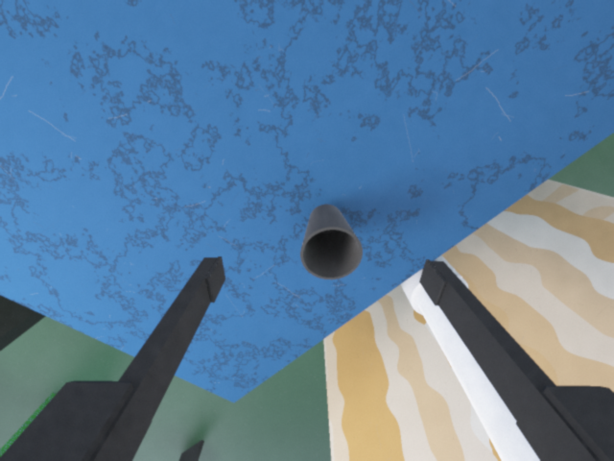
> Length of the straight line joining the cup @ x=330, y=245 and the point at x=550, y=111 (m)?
0.299
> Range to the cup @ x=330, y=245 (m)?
0.313
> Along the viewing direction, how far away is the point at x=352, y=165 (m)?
0.298
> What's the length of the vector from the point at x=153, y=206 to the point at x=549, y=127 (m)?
0.514
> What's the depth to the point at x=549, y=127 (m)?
0.276
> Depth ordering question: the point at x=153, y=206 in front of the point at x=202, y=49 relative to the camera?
No.
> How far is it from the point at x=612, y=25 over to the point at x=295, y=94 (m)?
0.328
